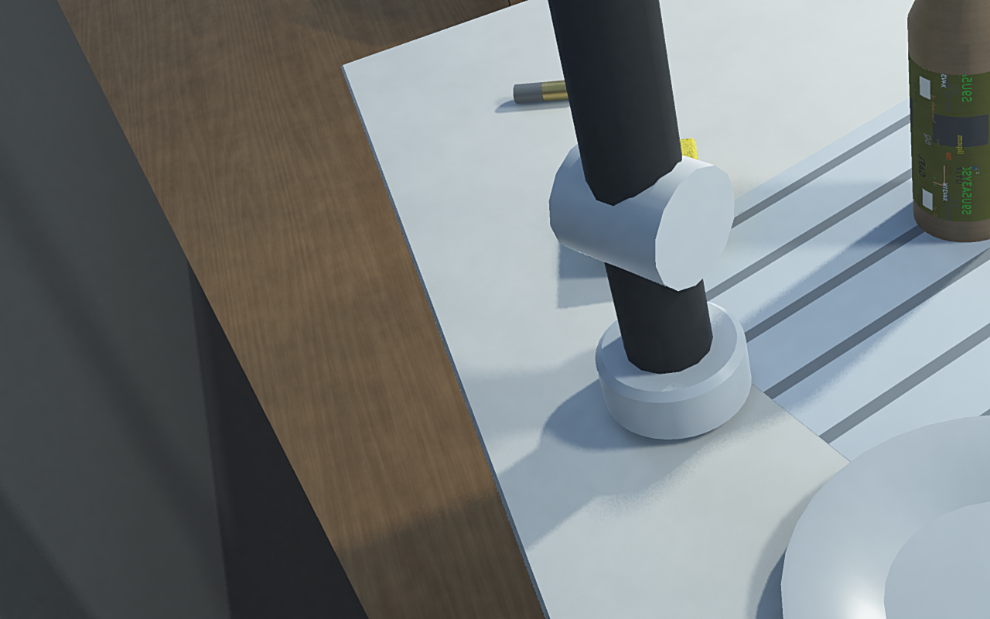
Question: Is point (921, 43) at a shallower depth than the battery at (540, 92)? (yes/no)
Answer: Yes

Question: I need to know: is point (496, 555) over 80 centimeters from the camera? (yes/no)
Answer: Yes

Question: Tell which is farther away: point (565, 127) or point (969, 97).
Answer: Point (565, 127)

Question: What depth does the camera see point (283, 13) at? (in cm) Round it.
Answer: Approx. 282 centimeters

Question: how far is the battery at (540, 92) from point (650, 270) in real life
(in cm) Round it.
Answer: Approx. 38 centimeters

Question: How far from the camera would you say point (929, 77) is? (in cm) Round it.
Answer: Approx. 66 centimeters

